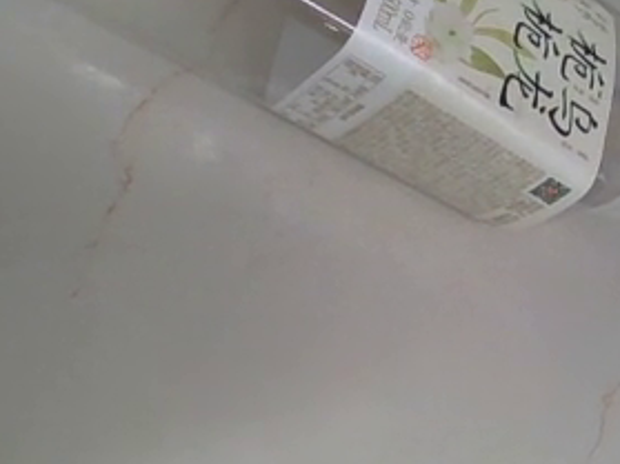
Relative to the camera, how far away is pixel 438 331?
0.242 m

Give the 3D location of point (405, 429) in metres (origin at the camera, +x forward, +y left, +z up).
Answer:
(0.227, -0.025, -0.052)

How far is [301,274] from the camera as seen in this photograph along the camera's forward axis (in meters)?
0.226

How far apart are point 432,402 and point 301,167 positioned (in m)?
0.073

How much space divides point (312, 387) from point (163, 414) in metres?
0.039

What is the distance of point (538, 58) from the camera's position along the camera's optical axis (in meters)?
0.225

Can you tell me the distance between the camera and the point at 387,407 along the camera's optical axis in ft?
0.742

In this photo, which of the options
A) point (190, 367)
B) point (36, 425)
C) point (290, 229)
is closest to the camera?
point (36, 425)

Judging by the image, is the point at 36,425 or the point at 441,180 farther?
the point at 441,180

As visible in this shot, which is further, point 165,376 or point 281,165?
point 281,165

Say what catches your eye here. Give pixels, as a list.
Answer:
- clear bottle [394,43]

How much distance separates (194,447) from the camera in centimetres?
19.7

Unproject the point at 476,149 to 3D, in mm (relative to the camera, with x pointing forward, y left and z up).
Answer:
(221, -43, 21)

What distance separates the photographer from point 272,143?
9.19 inches

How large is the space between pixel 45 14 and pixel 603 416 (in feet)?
0.642

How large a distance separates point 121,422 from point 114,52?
0.090 meters

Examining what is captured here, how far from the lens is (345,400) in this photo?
220 mm

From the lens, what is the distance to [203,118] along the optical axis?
225 mm
